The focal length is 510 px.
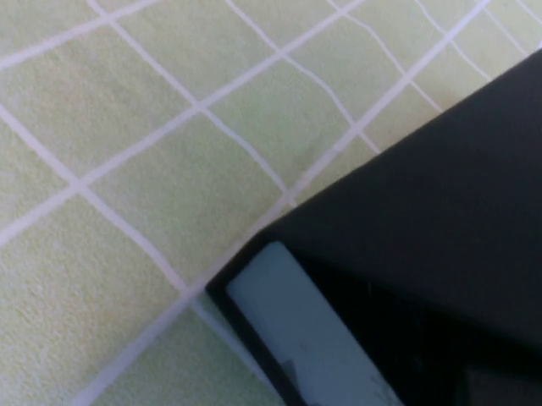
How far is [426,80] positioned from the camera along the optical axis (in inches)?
8.70

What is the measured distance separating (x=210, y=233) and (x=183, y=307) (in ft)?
0.073

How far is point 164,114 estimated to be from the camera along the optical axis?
0.153 meters

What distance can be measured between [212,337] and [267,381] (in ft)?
0.058

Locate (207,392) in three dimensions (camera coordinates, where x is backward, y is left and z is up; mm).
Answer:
(-120, 14, -43)

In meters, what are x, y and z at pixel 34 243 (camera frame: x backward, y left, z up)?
(-0.120, 0.054, -0.008)

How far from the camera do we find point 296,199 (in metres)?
0.159

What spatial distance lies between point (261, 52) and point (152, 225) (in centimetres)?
8.3

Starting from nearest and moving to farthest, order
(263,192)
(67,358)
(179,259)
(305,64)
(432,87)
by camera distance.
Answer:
(67,358) < (179,259) < (263,192) < (305,64) < (432,87)

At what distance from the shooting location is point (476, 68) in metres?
0.248

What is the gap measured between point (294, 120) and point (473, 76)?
11.6 cm

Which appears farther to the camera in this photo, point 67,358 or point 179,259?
point 179,259

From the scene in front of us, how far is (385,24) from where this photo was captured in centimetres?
22.7

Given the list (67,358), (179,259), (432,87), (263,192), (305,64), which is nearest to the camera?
(67,358)

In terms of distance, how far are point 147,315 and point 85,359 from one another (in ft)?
0.055

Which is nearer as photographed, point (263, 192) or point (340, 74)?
point (263, 192)

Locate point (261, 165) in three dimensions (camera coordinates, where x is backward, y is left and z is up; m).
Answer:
(-0.159, 0.002, 0.014)

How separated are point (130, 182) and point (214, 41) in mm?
66

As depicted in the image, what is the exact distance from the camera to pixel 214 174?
0.149 meters

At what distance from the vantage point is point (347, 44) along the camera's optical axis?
20.8cm

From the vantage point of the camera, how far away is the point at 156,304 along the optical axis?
125 mm

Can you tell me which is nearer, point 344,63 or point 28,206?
point 28,206

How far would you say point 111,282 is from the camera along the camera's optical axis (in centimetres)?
12.2
